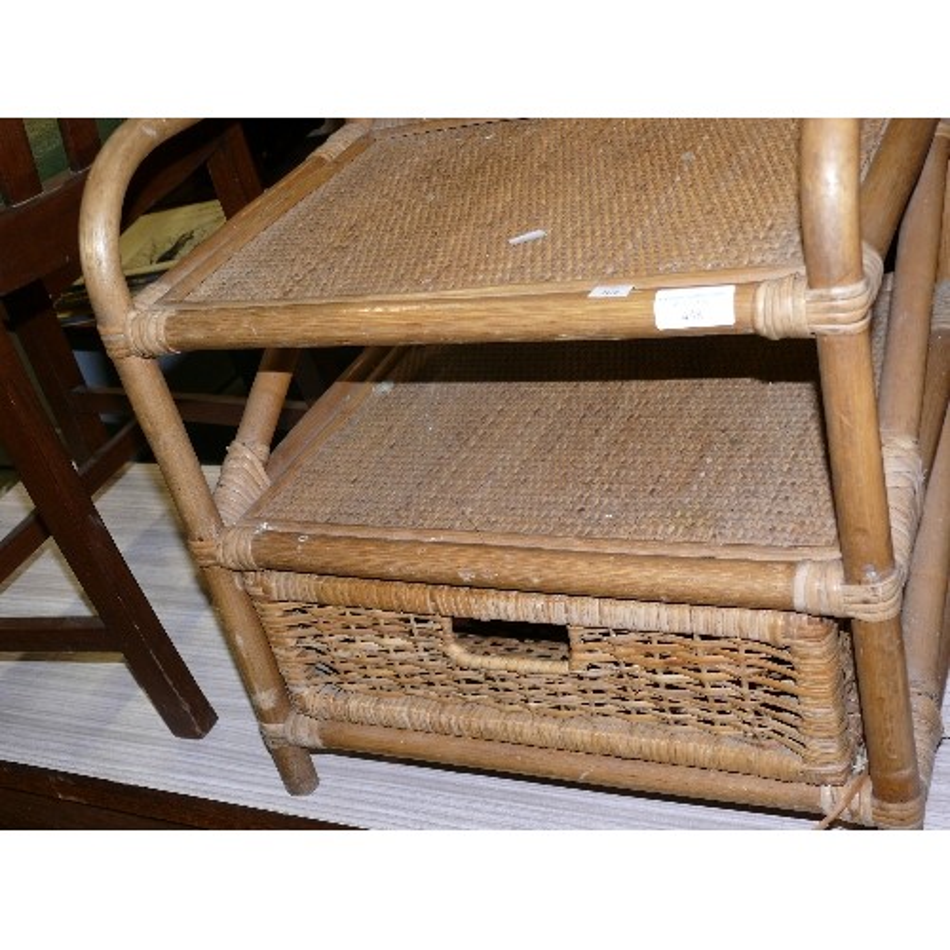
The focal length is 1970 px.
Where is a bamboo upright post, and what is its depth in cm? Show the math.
Location: (859, 462)
Endpoints: (819, 120), (899, 821)
Size in pixels = sqrt((899 - 819)^2 + (821 - 120)^2) = 706 px
True size: about 39.4 cm
Depth = focal length * true size / size in pixels = 1970 * 39.4 / 706 = 109.9 cm
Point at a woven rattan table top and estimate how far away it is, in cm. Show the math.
Location: (532, 194)
Endpoints: (190, 285), (869, 154)
Size in pixels = sqrt((869 - 190)^2 + (285 - 154)^2) = 692 px
True size: about 45.3 cm
Depth = focal length * true size / size in pixels = 1970 * 45.3 / 692 = 129.0 cm
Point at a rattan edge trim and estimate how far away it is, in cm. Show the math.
Location: (494, 314)
Endpoints: (107, 342), (871, 303)
Size in pixels = sqrt((871 - 107)^2 + (342 - 303)^2) = 765 px
True size: about 44.4 cm
Depth = focal length * true size / size in pixels = 1970 * 44.4 / 765 = 114.3 cm
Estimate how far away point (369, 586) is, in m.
1.297
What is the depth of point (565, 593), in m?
1.232
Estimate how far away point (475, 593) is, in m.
1.265
